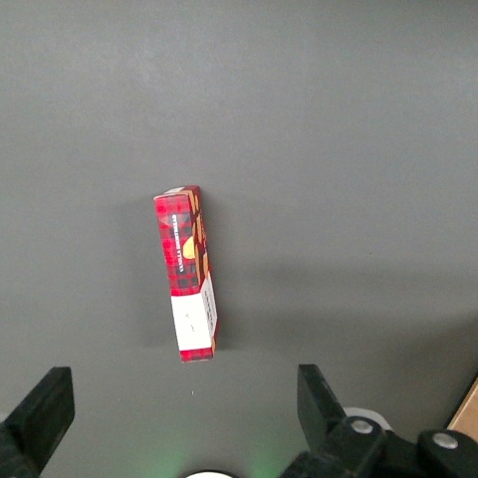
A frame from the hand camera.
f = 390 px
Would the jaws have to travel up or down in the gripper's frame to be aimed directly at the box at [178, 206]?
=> Up.
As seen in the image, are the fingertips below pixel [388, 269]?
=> Yes.
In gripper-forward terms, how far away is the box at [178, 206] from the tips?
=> Roughly 29.2 centimetres.
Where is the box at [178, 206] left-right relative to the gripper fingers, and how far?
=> Left: 2.3 centimetres.
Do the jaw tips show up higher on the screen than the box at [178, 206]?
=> No.
